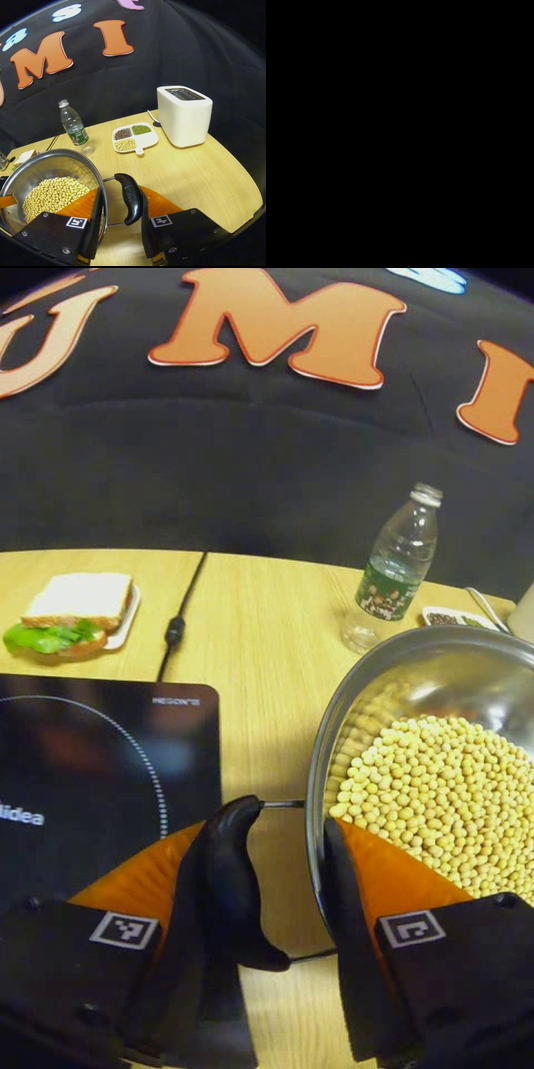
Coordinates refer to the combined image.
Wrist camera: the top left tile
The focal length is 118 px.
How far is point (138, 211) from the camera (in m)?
0.085
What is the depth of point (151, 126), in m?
0.444
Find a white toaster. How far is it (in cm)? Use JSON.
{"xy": [185, 114], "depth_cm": 25.7}
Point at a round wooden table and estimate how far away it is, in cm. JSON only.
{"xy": [194, 177], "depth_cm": 23.2}
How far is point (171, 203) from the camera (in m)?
0.084
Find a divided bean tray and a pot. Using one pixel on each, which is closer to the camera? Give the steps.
Divided bean tray: pixel (134, 134), depth ≈ 42.0 cm
Pot: pixel (46, 170), depth ≈ 21.5 cm
Depths: 21.5 < 42.0
Closer to the camera: pot
